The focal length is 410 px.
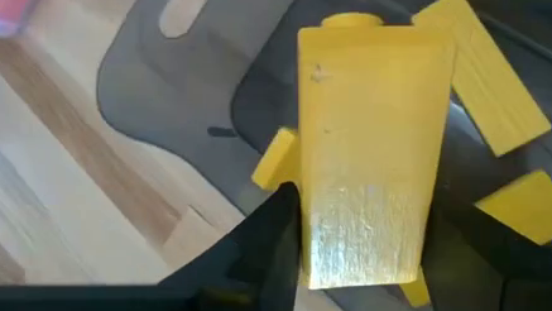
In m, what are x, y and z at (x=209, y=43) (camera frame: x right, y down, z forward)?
(-0.041, -0.069, 0.252)

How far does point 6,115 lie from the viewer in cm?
34.3

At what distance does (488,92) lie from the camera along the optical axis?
0.159 meters

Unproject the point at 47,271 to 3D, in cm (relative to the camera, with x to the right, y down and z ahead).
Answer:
(-16.1, 8.1, 30.9)

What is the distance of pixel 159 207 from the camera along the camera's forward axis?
26.4 centimetres

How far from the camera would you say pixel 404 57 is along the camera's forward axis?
0.243 ft

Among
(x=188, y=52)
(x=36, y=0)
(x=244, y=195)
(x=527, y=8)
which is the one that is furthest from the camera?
(x=36, y=0)

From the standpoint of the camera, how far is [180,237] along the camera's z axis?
256 millimetres

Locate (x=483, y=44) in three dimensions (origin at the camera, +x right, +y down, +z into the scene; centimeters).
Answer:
(8.6, -4.6, 16.0)

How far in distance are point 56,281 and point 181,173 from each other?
13.1 centimetres

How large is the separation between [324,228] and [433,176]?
0.026m

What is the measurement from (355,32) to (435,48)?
1.5 centimetres

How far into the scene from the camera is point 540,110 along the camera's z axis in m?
0.150

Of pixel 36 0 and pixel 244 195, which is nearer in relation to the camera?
pixel 244 195

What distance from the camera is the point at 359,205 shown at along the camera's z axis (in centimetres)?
8.7

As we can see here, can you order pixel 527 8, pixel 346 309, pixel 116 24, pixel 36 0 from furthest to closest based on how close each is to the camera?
pixel 36 0 > pixel 116 24 > pixel 346 309 > pixel 527 8

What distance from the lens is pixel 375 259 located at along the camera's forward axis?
0.304 ft

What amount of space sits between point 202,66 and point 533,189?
7.50 inches

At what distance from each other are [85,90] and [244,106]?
0.136 metres

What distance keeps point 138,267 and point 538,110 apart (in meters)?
0.240

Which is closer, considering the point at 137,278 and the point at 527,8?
the point at 527,8

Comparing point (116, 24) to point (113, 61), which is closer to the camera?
point (113, 61)

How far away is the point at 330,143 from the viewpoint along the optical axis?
3.23 inches
